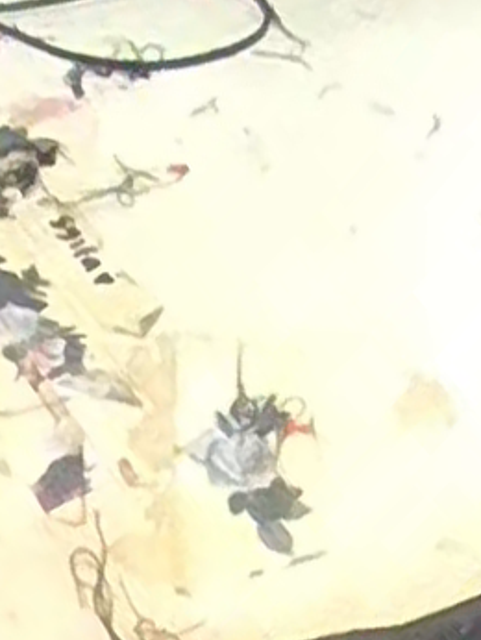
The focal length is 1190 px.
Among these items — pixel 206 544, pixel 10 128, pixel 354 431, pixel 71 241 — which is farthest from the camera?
pixel 10 128

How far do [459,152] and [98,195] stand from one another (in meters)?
0.151

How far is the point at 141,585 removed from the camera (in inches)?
13.30

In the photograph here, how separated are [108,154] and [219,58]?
0.088 meters

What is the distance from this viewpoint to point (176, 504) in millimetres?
362

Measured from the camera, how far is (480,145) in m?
0.507

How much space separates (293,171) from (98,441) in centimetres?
16.1

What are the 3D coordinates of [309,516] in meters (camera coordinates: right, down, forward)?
(0.021, 0.059, 0.359)

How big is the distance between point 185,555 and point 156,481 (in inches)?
1.12

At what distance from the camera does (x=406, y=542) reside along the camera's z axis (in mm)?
354

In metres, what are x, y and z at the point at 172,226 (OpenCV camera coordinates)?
(-0.026, -0.036, 0.458)

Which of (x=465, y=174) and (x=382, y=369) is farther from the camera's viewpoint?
(x=465, y=174)

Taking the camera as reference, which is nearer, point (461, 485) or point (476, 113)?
point (461, 485)

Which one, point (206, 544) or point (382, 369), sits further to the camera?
point (382, 369)

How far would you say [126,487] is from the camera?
0.363m

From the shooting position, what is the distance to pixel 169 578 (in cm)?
34.1

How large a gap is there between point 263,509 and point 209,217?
14.1 cm

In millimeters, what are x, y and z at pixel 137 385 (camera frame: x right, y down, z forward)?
(-34, 22, 395)

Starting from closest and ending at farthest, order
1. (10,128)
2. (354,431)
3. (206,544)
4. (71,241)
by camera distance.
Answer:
1. (206,544)
2. (354,431)
3. (71,241)
4. (10,128)

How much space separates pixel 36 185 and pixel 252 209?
3.37 inches

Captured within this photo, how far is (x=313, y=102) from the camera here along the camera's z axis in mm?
524

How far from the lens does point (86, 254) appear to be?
444 millimetres

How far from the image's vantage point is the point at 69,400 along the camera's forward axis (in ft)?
1.272
